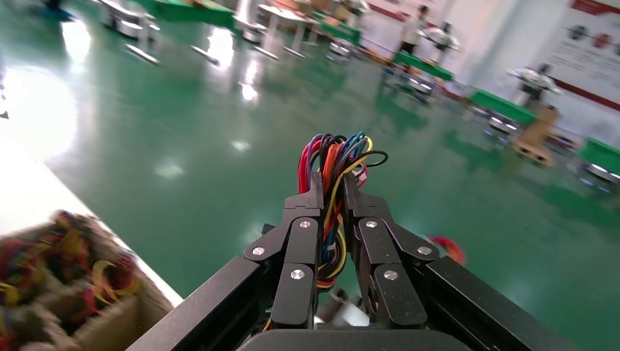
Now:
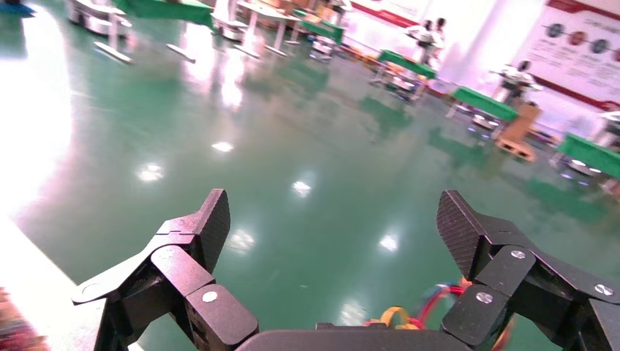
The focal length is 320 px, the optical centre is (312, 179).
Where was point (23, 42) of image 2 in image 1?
[62, 44]
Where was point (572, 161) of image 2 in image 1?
[593, 166]
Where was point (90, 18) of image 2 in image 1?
[121, 22]
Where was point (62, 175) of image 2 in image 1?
[97, 166]
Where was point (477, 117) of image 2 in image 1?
[493, 120]
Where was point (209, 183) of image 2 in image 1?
[226, 179]
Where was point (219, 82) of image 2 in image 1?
[239, 83]
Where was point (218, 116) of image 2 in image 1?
[238, 115]
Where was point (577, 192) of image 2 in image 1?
[597, 198]
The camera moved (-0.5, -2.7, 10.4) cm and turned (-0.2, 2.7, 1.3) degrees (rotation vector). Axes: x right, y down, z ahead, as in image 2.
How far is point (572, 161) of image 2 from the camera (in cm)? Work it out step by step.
Match in image 1: (593, 166)
Lens distortion: small
Corrected for the turn = (593, 166) rotated by (0.2, -2.7, -1.3) degrees = (567, 159)
Disparity in x = 567 - 572 = -5 px, too small to triangulate
Depth by eye ~ 512.1 cm
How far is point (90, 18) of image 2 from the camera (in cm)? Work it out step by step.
Match in image 1: (121, 22)
Lens distortion: small
Corrected for the turn = (121, 22) rotated by (0.2, -2.7, -1.3) degrees = (96, 21)
Disparity in x = 96 - 90 = 6 px, too small to triangulate
Depth by eye ~ 352.0 cm
